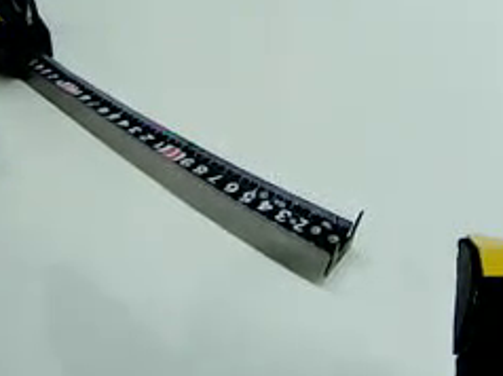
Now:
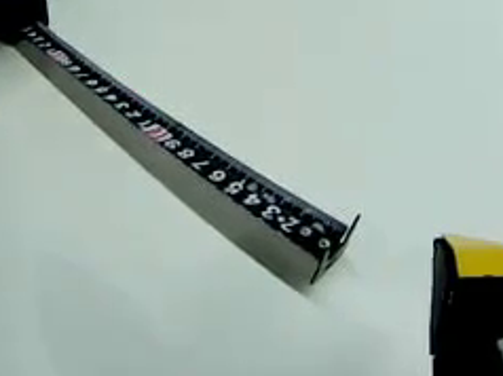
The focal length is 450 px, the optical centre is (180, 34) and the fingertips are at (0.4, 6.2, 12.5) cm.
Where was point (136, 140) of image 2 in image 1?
[152, 160]
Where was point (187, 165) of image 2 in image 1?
[203, 180]
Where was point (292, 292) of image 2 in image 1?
[307, 285]
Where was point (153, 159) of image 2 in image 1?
[169, 176]
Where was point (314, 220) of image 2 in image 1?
[322, 219]
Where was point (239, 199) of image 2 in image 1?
[253, 206]
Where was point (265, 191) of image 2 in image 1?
[276, 197]
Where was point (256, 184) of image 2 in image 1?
[267, 192]
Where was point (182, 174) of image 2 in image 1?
[199, 188]
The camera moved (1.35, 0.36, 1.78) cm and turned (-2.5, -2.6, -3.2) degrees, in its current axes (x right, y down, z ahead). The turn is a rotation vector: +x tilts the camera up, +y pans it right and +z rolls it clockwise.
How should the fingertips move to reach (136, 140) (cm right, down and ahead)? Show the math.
In image 1: (152, 160)
Lens distortion: small
With the camera's turn undone = (152, 160) rotated by (2.5, 2.6, 3.2) degrees = (166, 138)
Disparity in x = 166 − 136 = 30 px
Pixels from centre = 166 − 180 = -14 px
Depth = (focal length × move right − pixels from centre × move ahead) / disparity = (450 × 1.35 − (-14) × 1.78) / 30 = (607.5 − (-24.92)) / 30 = 632.42 / 30 = 21.1 cm
Right of the camera = (x − centre x) × depth / focal length = (136 − 180) × 21.1 / 450 = -2.1 cm
Down from the camera = (y − centre y) × depth / focal length = (140 − 34) × 21.1 / 450 = 5.0 cm
From the fingertips = (right, down, depth) − fingertips = (-2.1, 5.0, 21.1) − (0.4, 6.2, 12.5) = (-2.5, -1.2, 8.6) cm
Between the fingers? no
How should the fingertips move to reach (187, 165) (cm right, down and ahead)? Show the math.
In image 1: (203, 180)
Lens distortion: small
With the camera's turn undone = (203, 180) rotated by (2.5, 2.6, 3.2) degrees = (216, 161)
Disparity in x = 216 − 187 = 29 px
Pixels from centre = 216 − 180 = 36 px
Depth = (focal length × move right − pixels from centre × move ahead) / disparity = (450 × 1.35 − 36 × 1.78) / 29 = (607.5 − 64.08) / 29 = 543.42 / 29 = 18.7 cm
Right of the camera ≈ 0.3 cm
Down from the camera ≈ 5.7 cm
From the fingertips = (right, down, depth) − fingertips = (0.3, 5.7, 18.7) − (0.4, 6.2, 12.5) = (-0.1, -0.5, 6.2) cm
Between the fingers? no
